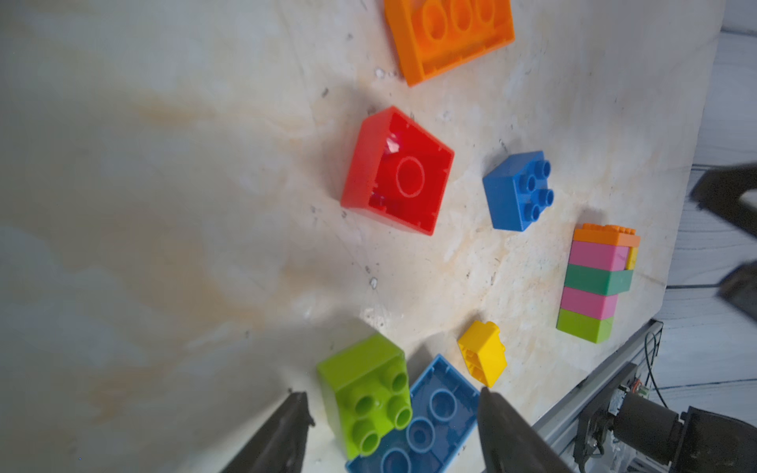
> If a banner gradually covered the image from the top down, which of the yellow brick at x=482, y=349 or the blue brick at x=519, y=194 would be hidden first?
The blue brick.
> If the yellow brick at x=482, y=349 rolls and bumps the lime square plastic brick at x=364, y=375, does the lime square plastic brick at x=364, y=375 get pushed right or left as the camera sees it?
Left.
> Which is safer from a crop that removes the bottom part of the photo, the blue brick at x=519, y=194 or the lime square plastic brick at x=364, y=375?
The blue brick.
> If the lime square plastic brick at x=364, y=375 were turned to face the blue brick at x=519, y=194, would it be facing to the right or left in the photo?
Right.
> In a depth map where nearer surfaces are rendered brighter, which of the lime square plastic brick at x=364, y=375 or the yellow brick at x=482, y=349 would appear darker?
The yellow brick.
